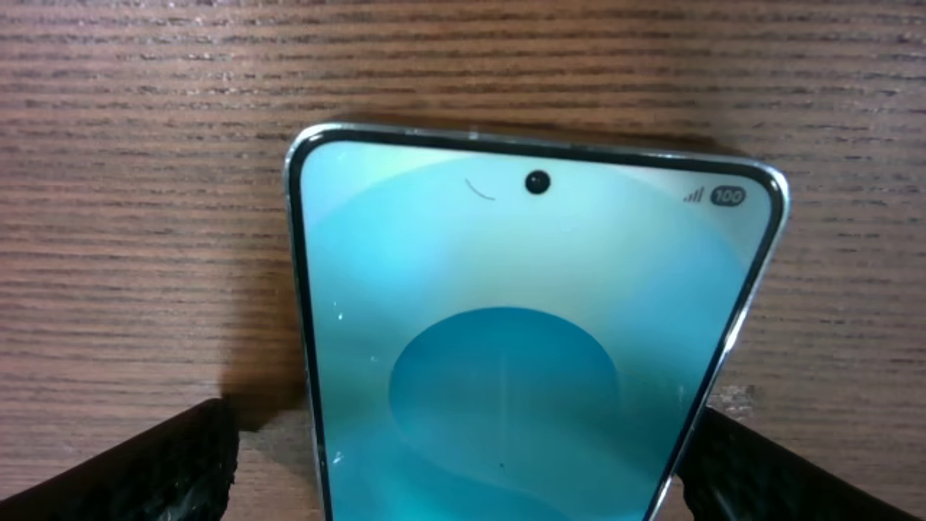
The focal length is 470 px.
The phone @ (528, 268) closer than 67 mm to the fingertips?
Yes
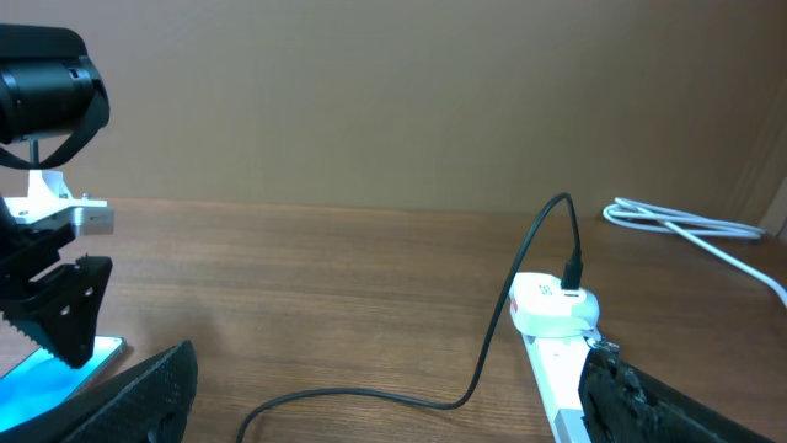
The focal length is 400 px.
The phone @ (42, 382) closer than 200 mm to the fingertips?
No
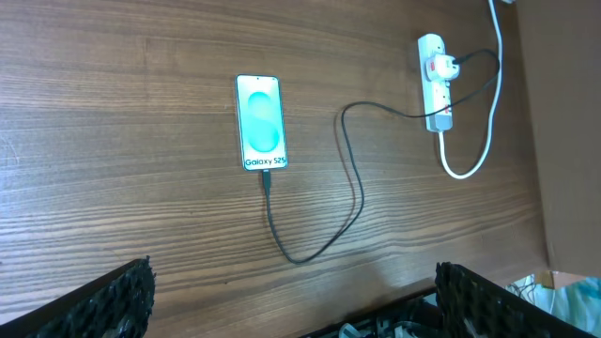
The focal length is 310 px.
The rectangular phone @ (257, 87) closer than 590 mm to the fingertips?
Yes
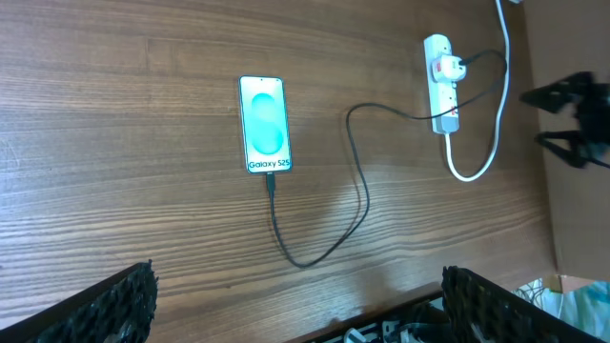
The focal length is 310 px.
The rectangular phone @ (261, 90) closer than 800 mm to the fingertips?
Yes
